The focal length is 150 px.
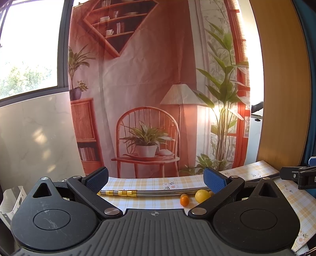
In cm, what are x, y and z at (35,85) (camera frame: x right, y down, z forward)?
(-116.1, -45.9, 103.1)

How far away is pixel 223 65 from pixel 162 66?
385 mm

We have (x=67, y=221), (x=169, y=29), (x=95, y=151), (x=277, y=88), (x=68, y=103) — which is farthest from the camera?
(x=68, y=103)

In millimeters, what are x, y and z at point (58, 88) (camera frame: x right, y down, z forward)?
(-898, -418, 1113)

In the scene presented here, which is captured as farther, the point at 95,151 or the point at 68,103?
the point at 68,103

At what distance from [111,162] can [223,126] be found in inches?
32.06

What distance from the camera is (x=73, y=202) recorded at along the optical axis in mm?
61

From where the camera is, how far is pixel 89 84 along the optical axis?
0.874 m

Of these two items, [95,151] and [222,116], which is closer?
[222,116]

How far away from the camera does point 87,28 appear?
76.6 cm

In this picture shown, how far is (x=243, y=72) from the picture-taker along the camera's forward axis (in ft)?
2.546

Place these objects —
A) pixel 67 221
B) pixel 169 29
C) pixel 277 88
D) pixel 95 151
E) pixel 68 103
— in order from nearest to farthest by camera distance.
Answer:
pixel 67 221 < pixel 277 88 < pixel 169 29 < pixel 95 151 < pixel 68 103

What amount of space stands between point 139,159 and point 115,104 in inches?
15.95

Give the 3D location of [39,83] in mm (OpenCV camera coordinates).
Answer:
(-1130, -491, 1055)

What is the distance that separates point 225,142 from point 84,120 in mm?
974

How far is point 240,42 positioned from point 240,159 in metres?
0.820

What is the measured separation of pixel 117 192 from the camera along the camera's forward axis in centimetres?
56.8

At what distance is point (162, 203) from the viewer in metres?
0.519

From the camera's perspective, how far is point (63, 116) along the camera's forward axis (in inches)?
42.90

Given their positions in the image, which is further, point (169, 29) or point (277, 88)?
point (169, 29)

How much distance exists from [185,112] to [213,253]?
2.896 feet

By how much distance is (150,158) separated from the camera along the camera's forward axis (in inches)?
39.03

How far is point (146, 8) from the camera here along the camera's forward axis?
2.295 feet
